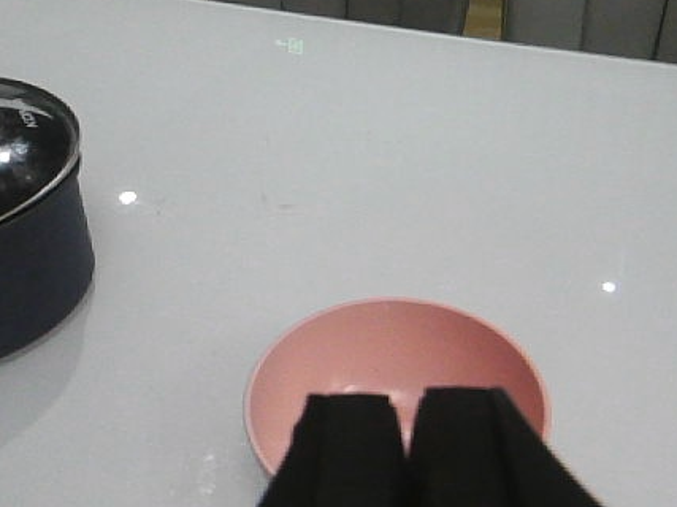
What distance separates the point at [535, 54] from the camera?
82.9 centimeters.
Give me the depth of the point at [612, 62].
80.9 centimeters.
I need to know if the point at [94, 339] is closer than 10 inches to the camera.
No.
